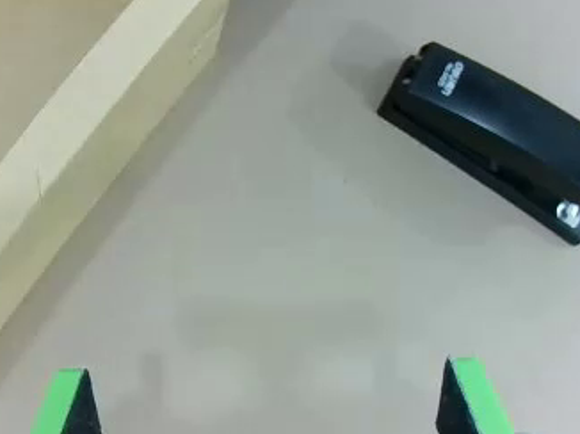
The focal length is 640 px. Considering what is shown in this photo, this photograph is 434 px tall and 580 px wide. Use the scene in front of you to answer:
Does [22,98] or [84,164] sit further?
[22,98]

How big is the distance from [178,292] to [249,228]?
0.039 m

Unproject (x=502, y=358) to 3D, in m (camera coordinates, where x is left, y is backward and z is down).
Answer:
(-0.098, -0.280, 0.065)

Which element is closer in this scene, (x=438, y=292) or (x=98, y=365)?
(x=98, y=365)

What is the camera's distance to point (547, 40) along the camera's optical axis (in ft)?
1.002

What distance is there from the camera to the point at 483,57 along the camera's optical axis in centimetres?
29.6

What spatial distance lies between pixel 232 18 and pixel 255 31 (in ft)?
0.038

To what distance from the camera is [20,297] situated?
23.7 centimetres

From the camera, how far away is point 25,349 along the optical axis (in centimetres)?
24.1

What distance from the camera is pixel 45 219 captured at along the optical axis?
7.58 inches

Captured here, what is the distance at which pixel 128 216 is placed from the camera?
255 mm

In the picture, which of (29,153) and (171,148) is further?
(171,148)

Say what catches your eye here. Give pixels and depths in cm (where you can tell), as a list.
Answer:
- stapler [511, 146]: 24.8 cm
- box [64, 182]

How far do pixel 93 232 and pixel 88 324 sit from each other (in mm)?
38

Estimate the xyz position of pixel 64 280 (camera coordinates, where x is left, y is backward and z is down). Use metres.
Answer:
(0.090, -0.247, 0.026)

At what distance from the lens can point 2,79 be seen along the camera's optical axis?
25.1 cm

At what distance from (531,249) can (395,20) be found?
12.5 cm

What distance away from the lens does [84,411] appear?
12.6cm
